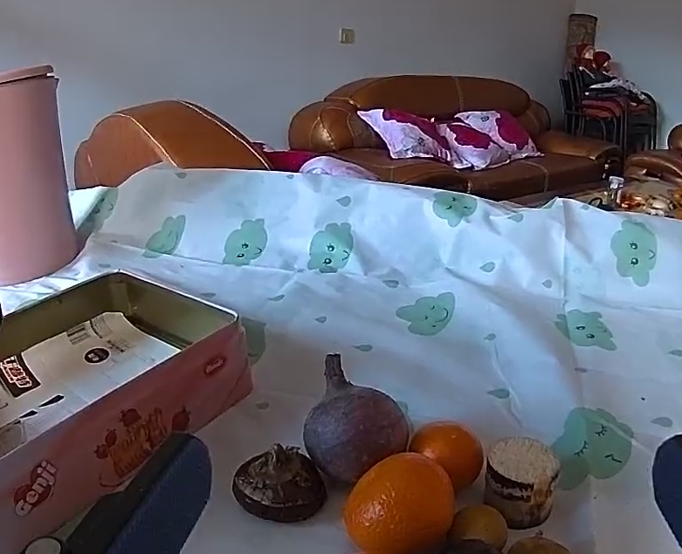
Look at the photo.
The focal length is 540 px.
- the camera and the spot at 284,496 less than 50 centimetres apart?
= yes
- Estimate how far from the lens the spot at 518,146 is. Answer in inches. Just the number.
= 119.5
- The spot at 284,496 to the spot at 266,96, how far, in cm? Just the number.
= 278.7
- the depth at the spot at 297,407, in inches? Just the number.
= 12.0
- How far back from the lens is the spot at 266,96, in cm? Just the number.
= 276.5
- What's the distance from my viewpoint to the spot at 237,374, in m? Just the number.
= 0.306
